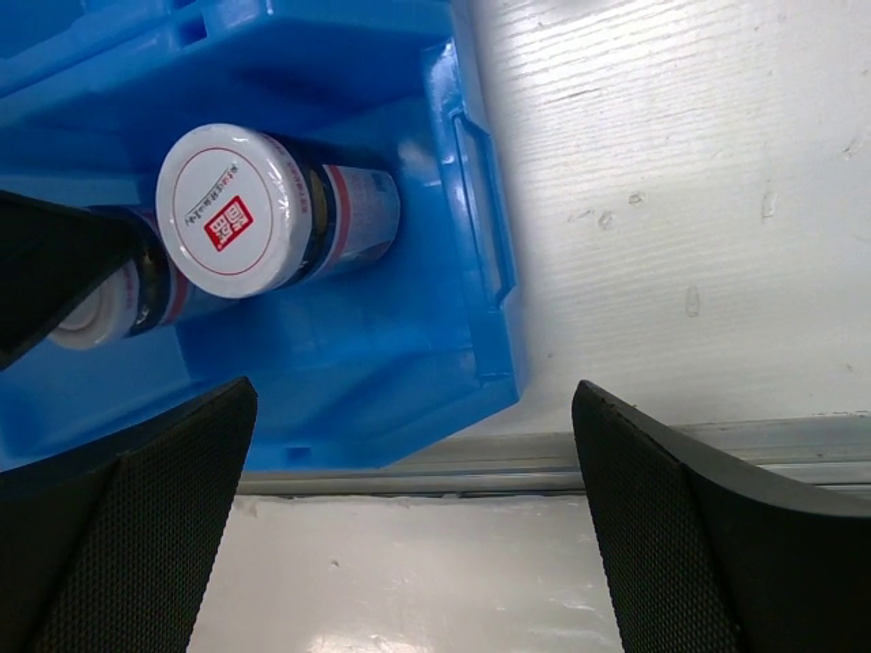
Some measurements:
1. What's the left-right separation from the fingertips to the blue bin @ (370, 363) (mm)?
Centering the tool tip on the blue bin @ (370, 363) calls for a sideways translation of 28 mm left.
2. Along the tool's pointing axis, how far past the tip is the blue bin @ (370, 363) (mm)?
Along the tool axis, the blue bin @ (370, 363) sits beyond the tool tip by 83 mm.
